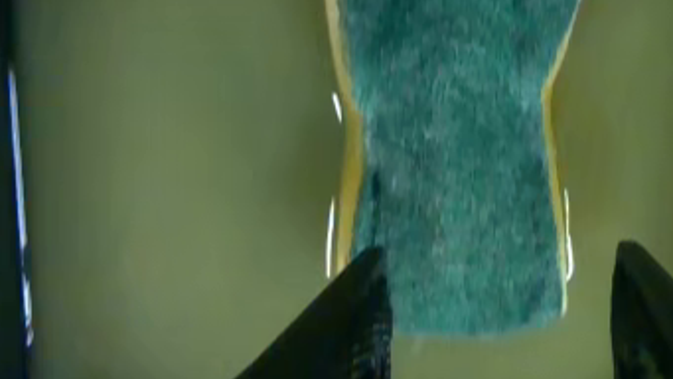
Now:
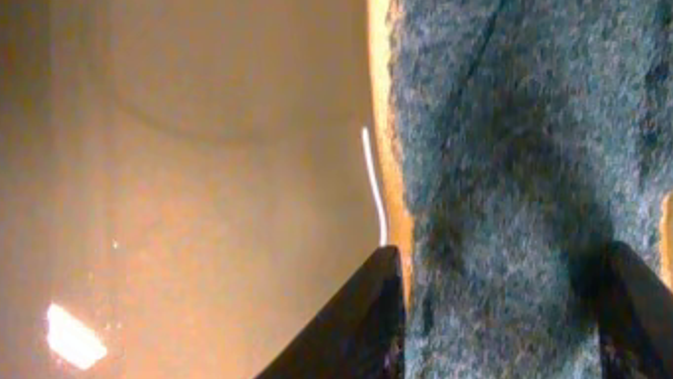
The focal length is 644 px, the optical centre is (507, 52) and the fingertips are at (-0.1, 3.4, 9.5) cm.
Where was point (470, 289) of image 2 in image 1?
[403, 159]
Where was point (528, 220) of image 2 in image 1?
[437, 102]
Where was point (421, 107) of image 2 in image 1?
[360, 27]
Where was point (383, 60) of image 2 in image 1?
out of view
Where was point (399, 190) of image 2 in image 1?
[349, 90]
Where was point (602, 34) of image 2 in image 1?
out of view
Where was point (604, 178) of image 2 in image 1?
[489, 71]
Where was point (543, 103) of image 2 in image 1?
[442, 21]
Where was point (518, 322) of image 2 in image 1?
[434, 176]
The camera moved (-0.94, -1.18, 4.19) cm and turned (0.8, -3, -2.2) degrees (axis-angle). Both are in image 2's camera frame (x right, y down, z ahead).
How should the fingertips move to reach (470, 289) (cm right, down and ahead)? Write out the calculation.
In image 1: (403, 159)
Lens distortion: small
Without the rotation = (403, 159) rotated by (-0.8, 3, 2.2) degrees = (433, 164)
Disparity in y = 164 - 289 = -125 px
Pixels from centre = 164 - 52 = 112 px
Depth = (focal length * move down - pixels from centre * move ahead) / disparity = (644 * (-1.18) - 112 * 4.19) / (-125) = (-759.92 - 469.28) / (-125) = -1229.2 / (-125) = 9.8 cm
Right of the camera = (x - centre x) * depth / focal length = (470 - 507) * 9.8 / 644 = -0.6 cm
Down from the camera = (y - centre y) * depth / focal length = (289 - 52) * 9.8 / 644 = 3.6 cm
Offset = (right, down, depth) - fingertips = (-0.6, 3.6, 9.8) - (-0.1, 3.4, 9.5) = (-0.5, 0.2, 0.3) cm
Would the fingertips close on that exact spot? yes
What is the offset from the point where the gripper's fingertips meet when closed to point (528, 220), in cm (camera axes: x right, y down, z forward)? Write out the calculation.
In image 1: (437, 102)
Lens distortion: small
Without the rotation = (437, 102) rotated by (-0.8, 3, 2.2) degrees = (469, 109)
Disparity in y = 109 - 220 = -111 px
Pixels from centre = 109 - 52 = 57 px
Depth = (focal length * move down - pixels from centre * move ahead) / disparity = (644 * (-1.18) - 57 * 4.19) / (-111) = (-759.92 - 238.83) / (-111) = -998.75 / (-111) = 9.0 cm
Right of the camera = (x - centre x) * depth / focal length = (528 - 507) * 9.0 / 644 = 0.3 cm
Down from the camera = (y - centre y) * depth / focal length = (220 - 52) * 9.0 / 644 = 2.3 cm
Offset = (right, down, depth) - fingertips = (0.3, 2.3, 9.0) - (-0.1, 3.4, 9.5) = (0.4, -1.1, -0.5) cm
Would the fingertips close on that exact spot? maybe
